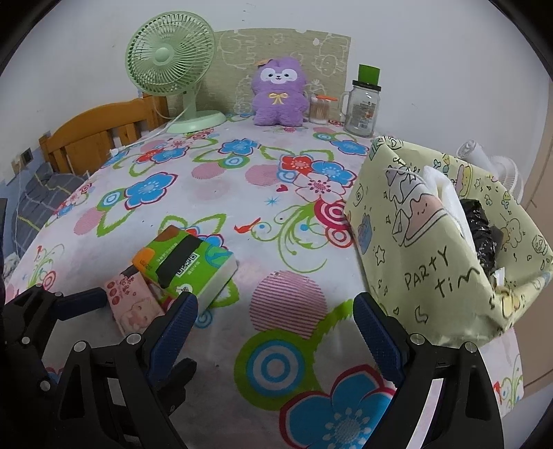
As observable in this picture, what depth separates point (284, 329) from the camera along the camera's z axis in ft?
0.460

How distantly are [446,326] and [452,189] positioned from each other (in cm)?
7.5

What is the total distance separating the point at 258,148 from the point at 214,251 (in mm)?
262

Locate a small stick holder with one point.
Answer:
[320, 111]

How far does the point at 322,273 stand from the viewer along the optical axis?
6.93 inches

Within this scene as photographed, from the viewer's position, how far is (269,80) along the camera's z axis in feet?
1.376

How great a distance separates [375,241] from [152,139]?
53.7cm

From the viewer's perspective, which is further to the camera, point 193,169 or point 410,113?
point 410,113

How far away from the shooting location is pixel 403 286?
10.6cm

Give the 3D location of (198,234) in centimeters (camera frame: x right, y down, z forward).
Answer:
(-7.6, -0.2, 20.3)

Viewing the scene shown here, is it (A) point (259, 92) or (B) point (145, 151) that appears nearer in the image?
(B) point (145, 151)

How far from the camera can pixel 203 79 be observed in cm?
49.4

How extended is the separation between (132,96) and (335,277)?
0.844 meters

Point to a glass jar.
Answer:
[363, 104]

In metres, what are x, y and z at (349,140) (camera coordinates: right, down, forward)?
(0.168, -0.218, 0.424)

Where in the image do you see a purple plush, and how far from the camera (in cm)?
(278, 93), 42.2 cm

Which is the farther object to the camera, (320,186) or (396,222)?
(320,186)

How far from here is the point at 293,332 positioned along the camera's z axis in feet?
0.454

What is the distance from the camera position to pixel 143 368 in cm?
5.7

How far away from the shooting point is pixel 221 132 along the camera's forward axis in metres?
0.435

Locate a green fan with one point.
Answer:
[171,55]
